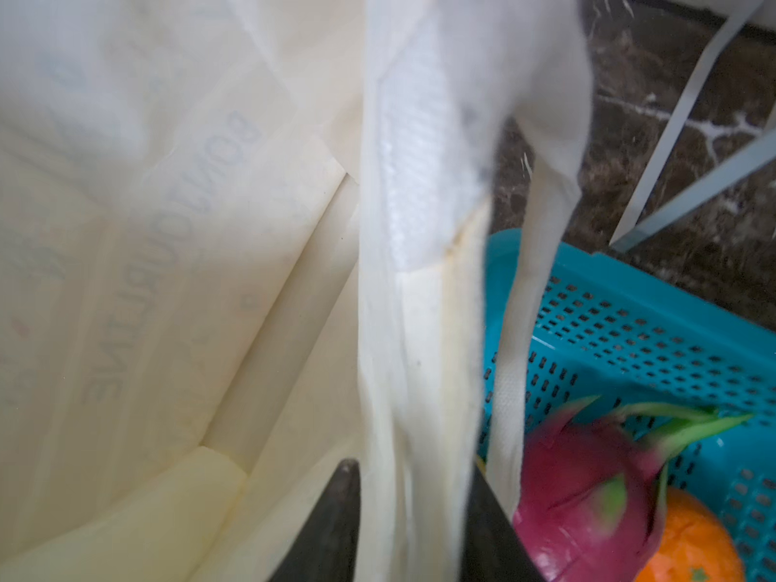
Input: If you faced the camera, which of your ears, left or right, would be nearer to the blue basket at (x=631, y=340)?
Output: left
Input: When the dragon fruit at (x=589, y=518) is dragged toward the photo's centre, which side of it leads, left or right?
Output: left
